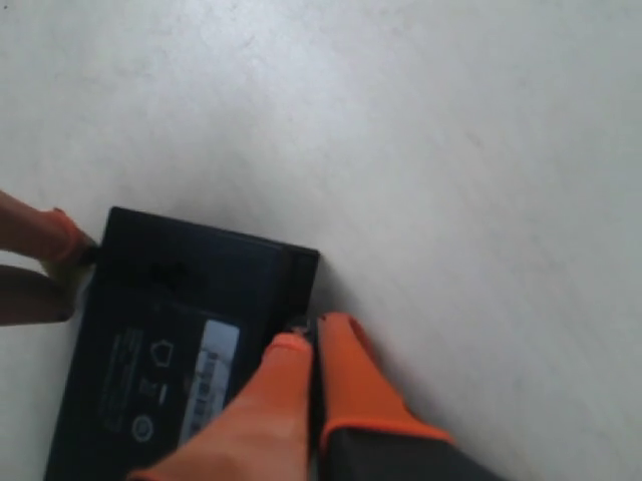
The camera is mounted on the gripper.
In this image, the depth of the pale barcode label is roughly 4.1 in.
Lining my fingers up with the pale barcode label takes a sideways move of 0.9 in to the left.
